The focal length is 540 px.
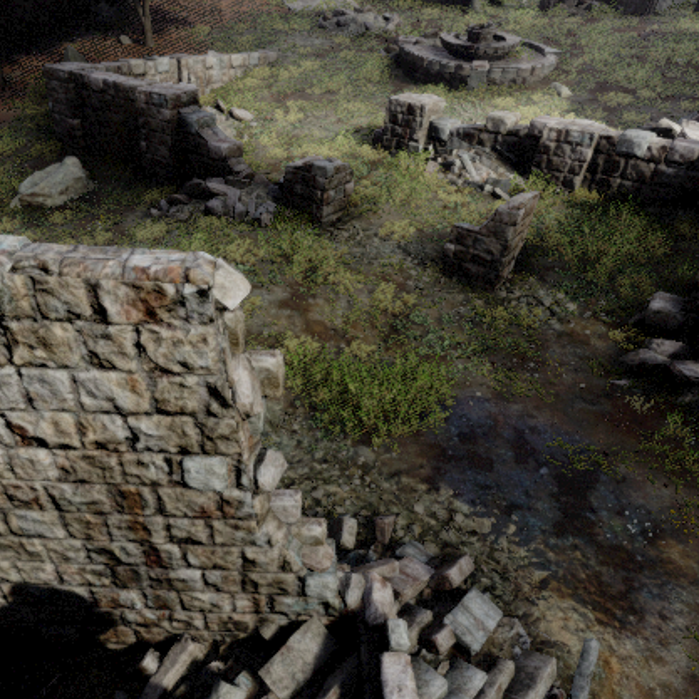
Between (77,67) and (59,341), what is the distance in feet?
58.4

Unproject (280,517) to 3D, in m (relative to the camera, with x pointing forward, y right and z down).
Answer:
(5.25, -0.71, 1.72)

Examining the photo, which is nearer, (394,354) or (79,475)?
(79,475)

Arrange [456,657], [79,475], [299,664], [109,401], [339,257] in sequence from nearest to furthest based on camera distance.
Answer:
[109,401]
[79,475]
[299,664]
[456,657]
[339,257]

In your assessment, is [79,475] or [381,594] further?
[381,594]

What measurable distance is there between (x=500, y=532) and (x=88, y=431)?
609 centimetres

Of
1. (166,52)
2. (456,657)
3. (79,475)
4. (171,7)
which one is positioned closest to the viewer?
(79,475)

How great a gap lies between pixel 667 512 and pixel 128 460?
7.92m

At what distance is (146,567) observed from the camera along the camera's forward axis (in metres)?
5.15

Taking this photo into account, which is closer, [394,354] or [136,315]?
[136,315]

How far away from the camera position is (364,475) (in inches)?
336

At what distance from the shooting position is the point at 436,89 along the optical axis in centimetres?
2171

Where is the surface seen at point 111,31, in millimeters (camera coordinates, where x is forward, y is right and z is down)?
(28756, -12569, -16368)

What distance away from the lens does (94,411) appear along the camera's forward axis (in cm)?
402

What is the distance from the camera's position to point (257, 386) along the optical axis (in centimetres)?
423

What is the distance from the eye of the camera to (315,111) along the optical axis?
20926 mm

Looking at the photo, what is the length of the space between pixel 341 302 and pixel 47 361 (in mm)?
8174

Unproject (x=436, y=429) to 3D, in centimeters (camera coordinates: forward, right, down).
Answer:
(948, 146, 145)

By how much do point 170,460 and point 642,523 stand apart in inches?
282

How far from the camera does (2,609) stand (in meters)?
5.42

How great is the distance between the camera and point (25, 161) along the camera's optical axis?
17.7 meters

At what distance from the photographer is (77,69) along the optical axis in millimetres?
17443

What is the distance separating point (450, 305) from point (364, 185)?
5.69 m
